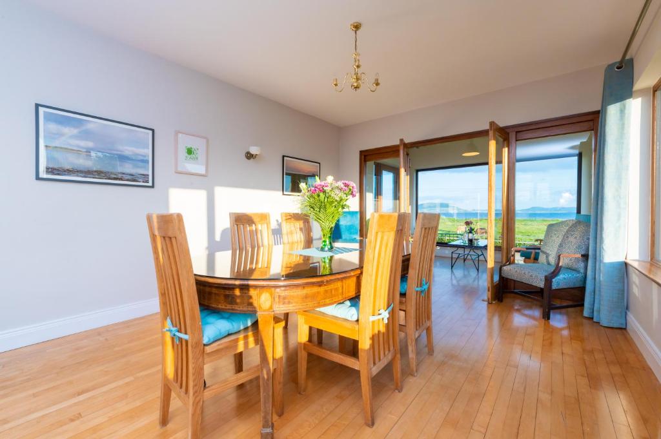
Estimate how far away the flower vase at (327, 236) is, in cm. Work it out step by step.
Edge pixels: (327, 225), (326, 252)
True size ≈ 21.2 cm
Size in the image = √((327 - 326)² + (252 - 225)²) = 27 px
Focal length ≈ 300 px
Depth = focal length × true size / size in the image = 300 × 21.2 / 27 = 235.6 cm
